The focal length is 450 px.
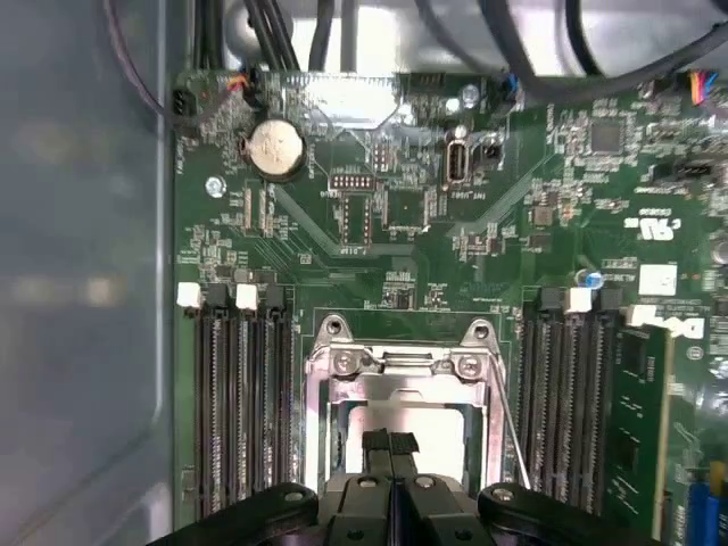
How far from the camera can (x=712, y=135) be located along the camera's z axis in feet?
0.55

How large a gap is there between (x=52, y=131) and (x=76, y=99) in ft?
0.05

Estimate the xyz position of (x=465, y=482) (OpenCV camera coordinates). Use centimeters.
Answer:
(3.9, 7.9, 17.2)

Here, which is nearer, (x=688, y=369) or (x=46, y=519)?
(x=46, y=519)

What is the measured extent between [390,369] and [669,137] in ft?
0.45

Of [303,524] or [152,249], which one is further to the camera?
[152,249]

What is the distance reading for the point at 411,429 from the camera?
16.8 cm

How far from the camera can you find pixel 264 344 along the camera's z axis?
173 millimetres

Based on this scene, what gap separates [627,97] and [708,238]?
0.203ft

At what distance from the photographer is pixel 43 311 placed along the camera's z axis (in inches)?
4.34

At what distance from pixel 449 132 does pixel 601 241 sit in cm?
7.1

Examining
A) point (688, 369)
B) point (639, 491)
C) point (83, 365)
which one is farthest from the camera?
point (688, 369)

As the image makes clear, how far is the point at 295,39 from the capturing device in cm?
18.5

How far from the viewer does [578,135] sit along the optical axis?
0.17m

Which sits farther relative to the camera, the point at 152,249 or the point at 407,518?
the point at 152,249

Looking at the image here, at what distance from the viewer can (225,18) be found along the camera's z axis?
0.609ft

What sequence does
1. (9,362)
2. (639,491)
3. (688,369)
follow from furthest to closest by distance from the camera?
(688,369)
(639,491)
(9,362)

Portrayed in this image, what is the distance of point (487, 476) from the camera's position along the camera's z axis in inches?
6.85

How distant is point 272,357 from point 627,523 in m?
0.14

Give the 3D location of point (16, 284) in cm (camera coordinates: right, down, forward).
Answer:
(-7.9, 0.1, 10.2)

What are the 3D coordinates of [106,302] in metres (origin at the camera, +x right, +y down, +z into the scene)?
(-0.079, 0.007, 0.137)

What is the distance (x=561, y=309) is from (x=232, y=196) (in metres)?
0.13

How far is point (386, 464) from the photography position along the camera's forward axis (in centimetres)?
13.4
